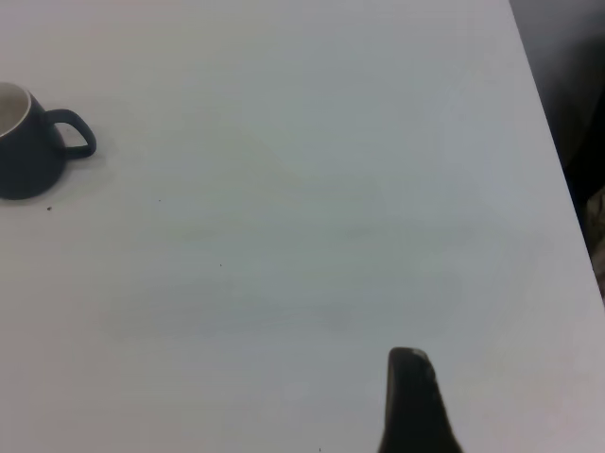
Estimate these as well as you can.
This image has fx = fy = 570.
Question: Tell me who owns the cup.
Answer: I can't tell who owns the cup from this photo.

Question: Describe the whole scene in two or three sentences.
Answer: A mostly bare, pale tabletop fills the view, with a dark grey cup partly cut off at the left edge. A black gripper finger reaches in from the bottom, and a dark area lies beyond the table's edge on the right.

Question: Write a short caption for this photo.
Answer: A dark cup at the edge of a nearly empty pale table.

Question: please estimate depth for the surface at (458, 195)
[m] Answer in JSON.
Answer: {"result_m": 0.570}

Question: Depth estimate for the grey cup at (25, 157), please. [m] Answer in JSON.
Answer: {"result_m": 0.540}

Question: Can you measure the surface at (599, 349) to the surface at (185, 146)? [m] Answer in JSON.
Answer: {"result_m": 0.436}

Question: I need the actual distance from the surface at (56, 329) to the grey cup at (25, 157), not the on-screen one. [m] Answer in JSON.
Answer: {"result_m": 0.165}

